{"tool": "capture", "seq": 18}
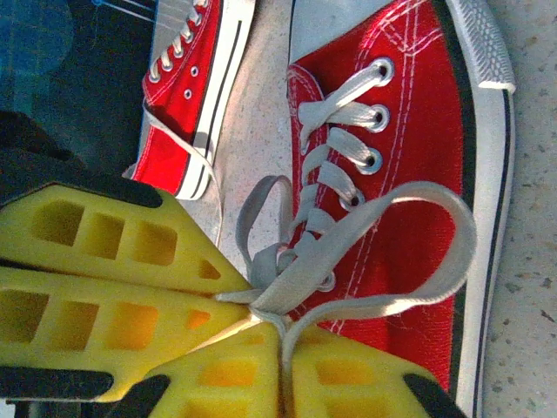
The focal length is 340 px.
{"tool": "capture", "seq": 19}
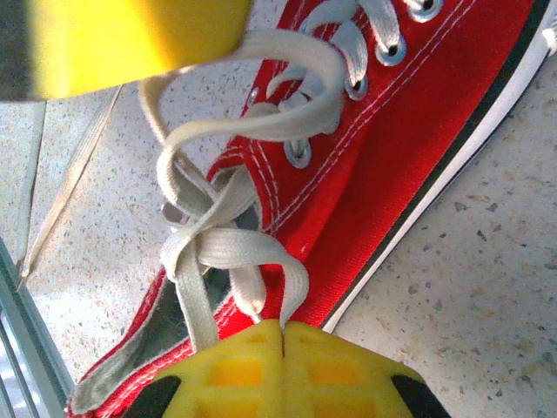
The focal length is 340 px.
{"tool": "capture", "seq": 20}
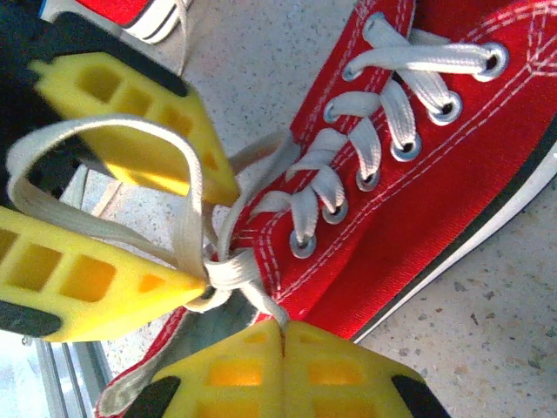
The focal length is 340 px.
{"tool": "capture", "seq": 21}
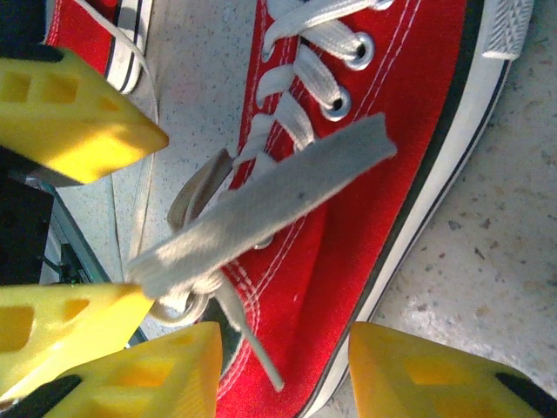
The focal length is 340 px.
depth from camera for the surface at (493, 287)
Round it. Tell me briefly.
Approximately 4 inches.
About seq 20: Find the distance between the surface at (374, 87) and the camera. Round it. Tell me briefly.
Approximately 4 inches.
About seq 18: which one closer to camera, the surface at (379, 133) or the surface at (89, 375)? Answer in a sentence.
The surface at (89, 375) is the nearer one.
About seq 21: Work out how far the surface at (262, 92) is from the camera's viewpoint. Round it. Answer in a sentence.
It's 4 inches away.
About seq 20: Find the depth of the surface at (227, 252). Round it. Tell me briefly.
Roughly 4 inches.
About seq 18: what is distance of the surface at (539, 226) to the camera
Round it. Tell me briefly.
Close to 4 inches.
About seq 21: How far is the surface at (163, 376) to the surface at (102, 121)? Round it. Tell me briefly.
Somewhere around 3 inches.
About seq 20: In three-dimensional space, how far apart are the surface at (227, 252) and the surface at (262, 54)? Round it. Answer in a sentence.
That's roughly 6 inches.
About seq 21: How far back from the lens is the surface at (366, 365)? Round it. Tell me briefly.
About 3 inches from the camera.
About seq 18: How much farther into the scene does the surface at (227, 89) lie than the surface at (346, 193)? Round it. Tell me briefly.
Close to 7 inches.
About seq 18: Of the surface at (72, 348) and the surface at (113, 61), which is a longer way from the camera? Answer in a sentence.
The surface at (113, 61) is farther.
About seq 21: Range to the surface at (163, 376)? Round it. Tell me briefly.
Around 3 inches.
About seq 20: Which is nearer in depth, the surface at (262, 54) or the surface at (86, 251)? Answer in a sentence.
The closer one is the surface at (86, 251).
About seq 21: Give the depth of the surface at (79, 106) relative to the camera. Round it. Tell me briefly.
Roughly 4 inches.
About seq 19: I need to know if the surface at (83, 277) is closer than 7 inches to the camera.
No
